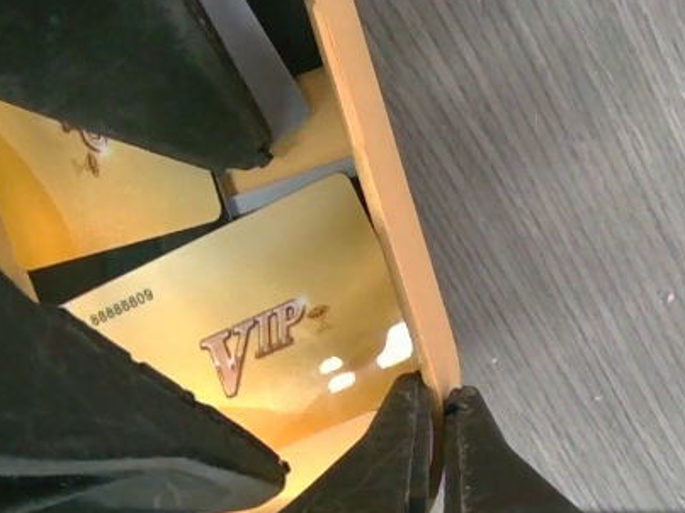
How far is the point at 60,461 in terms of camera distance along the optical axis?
0.07 m

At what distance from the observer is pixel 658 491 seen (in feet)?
0.67

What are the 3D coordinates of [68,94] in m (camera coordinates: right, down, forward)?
(-0.051, -0.031, 0.153)

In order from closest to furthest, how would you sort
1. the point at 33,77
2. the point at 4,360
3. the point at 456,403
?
the point at 4,360
the point at 456,403
the point at 33,77

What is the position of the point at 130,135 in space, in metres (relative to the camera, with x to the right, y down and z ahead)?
(-0.043, -0.025, 0.163)

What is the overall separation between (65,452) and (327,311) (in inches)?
4.01

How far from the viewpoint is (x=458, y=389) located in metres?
0.14

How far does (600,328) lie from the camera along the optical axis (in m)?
0.20

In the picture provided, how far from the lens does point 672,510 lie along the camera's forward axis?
20.5cm

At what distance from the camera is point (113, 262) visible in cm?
18.4

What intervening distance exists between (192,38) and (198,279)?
0.189 feet

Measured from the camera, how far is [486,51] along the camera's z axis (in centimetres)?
19.0

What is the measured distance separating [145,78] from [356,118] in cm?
4.3

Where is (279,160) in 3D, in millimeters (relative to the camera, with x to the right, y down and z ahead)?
(-13, -22, 176)

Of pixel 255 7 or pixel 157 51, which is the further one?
pixel 255 7

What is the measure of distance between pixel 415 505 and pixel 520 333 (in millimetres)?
124

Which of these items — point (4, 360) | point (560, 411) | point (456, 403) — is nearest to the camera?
point (4, 360)

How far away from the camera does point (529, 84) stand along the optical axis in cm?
19.1

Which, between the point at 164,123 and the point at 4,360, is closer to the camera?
the point at 4,360

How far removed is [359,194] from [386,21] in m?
0.05

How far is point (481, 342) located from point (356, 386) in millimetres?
46

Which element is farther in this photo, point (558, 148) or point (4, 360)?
point (558, 148)

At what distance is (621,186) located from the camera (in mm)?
193
